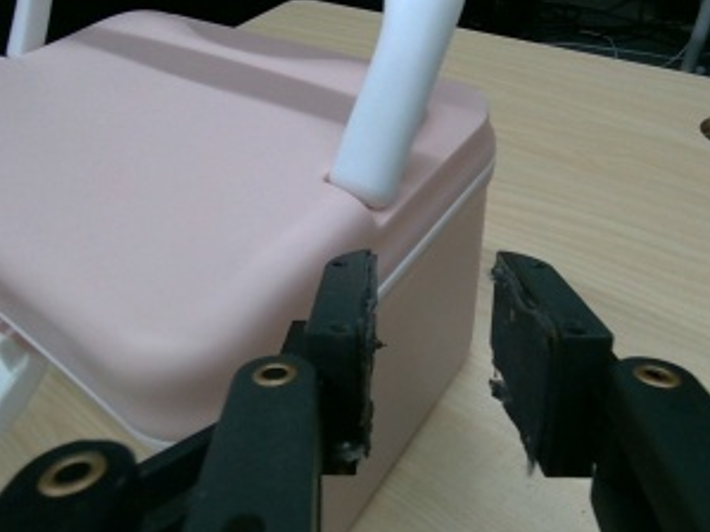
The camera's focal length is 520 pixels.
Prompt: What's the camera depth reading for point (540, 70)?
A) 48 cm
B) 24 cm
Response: A)

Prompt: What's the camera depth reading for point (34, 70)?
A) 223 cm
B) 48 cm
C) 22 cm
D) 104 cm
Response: C)

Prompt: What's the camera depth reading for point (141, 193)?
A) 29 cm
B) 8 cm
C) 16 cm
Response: C)

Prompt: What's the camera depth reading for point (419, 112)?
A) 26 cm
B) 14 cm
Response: B)

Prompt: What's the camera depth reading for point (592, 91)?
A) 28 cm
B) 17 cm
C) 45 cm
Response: C)

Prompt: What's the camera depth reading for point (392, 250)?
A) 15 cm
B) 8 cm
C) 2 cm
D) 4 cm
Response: A)

